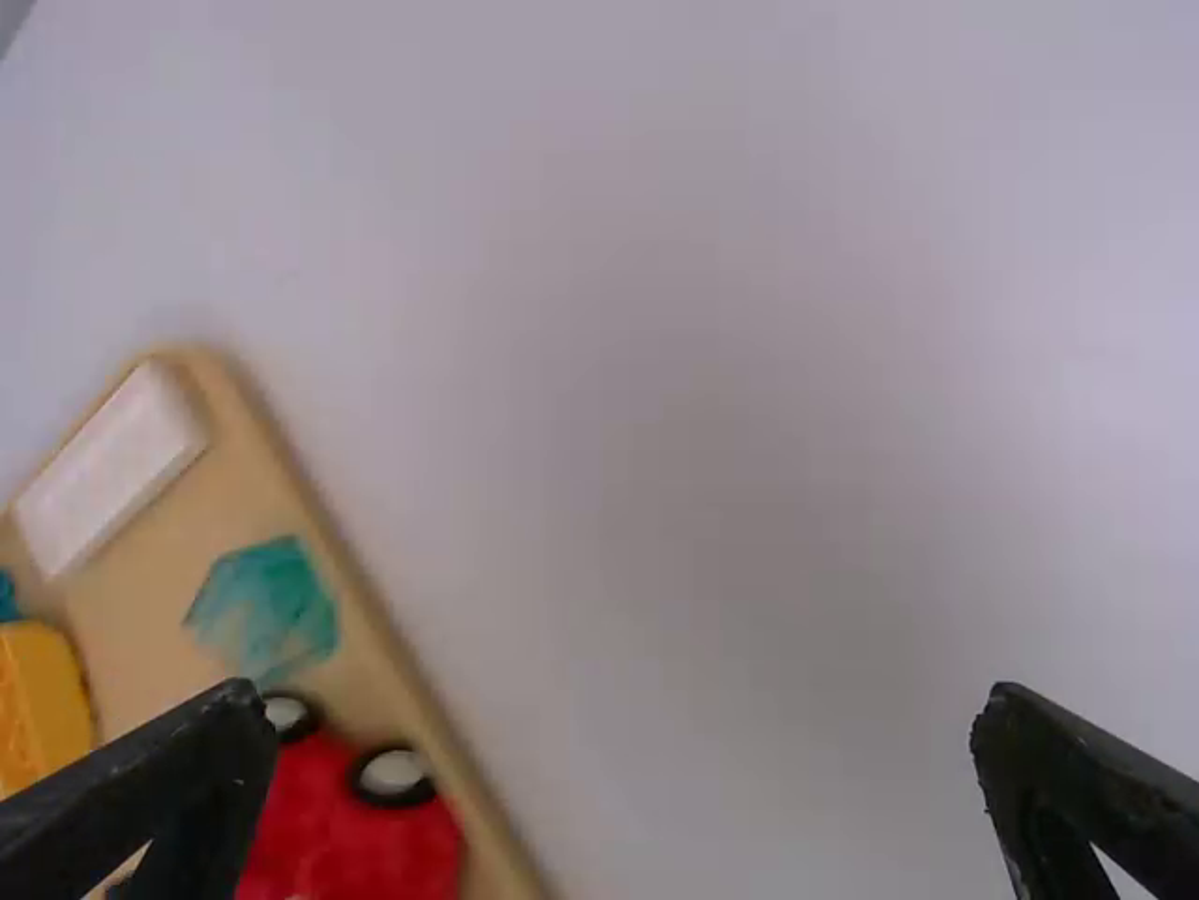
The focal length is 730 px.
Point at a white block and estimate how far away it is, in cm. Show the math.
Pixel: (113, 469)
Opposite edges: (70, 439), (140, 509)
Apparent size = √((140 − 70)² + (509 − 439)²) = 99 px
Real size ≈ 3.5 cm
Depth = focal length × real size / apparent size = 730 × 3.5 / 99 = 25.8 cm
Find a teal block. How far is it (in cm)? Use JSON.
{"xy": [266, 604], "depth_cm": 20.9}
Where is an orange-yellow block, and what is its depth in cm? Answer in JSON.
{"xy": [42, 704], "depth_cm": 27.3}
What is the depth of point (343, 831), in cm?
20.2
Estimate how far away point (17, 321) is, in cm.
27.6
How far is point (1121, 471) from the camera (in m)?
0.15
